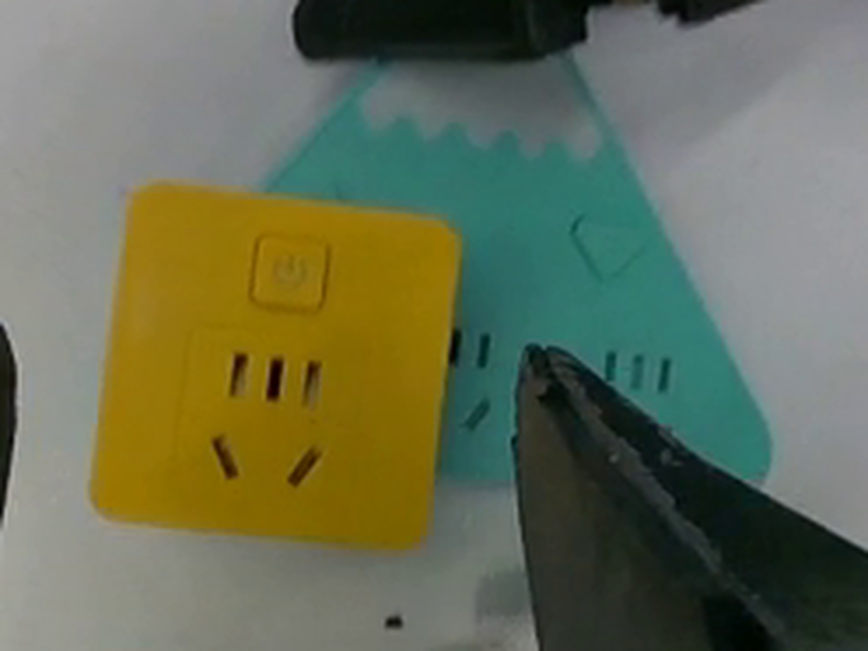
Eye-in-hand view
Query: If the teal triangular socket seen at (512,155) were turned to face the yellow cube socket seen at (278,323), would it be facing to the right or left in the photo?
Result: left
Query: Splitting the picture with one vertical line so the teal triangular socket seen at (512,155) and the yellow cube socket seen at (278,323) land on different sides, which side gets the yellow cube socket seen at (278,323): right or left?
Result: left
